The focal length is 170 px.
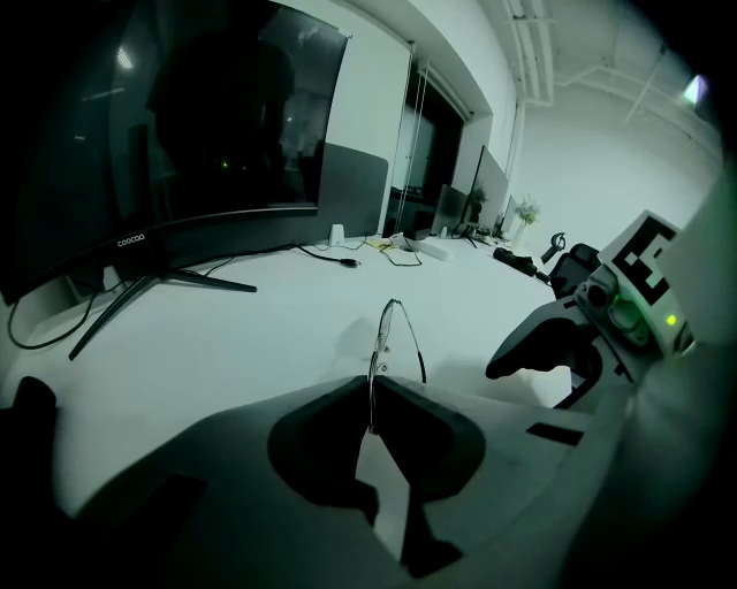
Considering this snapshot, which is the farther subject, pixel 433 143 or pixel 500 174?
pixel 433 143

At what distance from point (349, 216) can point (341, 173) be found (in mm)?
121

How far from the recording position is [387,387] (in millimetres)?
83

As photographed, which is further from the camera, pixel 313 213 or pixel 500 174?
pixel 500 174

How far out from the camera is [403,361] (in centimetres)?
18.4

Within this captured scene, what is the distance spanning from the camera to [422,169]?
136.4 cm

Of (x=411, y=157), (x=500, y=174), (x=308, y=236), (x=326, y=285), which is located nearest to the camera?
(x=326, y=285)

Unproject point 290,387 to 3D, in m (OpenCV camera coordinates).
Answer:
(-0.070, 0.086, 0.139)

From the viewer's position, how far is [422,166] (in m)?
1.346

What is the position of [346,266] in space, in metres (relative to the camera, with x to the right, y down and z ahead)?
(-0.048, -0.058, 0.369)

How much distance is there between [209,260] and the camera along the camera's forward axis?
28.6 cm

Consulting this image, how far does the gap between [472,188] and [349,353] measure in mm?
969

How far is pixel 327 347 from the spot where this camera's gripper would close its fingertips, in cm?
9.2

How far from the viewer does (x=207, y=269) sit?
26.8 centimetres

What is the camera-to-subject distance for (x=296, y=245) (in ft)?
1.342

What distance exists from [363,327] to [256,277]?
211 mm

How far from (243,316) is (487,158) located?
46.82 inches

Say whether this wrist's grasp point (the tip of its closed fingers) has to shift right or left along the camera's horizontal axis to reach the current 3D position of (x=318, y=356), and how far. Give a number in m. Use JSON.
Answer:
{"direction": "left", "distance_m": 0.061}

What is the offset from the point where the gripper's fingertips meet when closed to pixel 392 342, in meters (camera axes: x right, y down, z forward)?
(0.021, 0.007, 0.097)

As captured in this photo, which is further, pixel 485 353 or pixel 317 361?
pixel 485 353

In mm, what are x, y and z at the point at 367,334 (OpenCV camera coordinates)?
(0, 51, 213)

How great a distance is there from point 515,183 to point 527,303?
8.838 ft

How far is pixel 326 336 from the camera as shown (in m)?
0.199

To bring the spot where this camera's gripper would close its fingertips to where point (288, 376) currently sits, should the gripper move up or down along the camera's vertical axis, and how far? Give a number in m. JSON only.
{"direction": "down", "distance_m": 0.026}

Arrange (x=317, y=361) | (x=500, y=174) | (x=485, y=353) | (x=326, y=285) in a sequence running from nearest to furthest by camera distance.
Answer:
(x=317, y=361) → (x=485, y=353) → (x=326, y=285) → (x=500, y=174)

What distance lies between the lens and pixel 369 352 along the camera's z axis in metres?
0.189

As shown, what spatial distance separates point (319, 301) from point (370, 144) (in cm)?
73.9
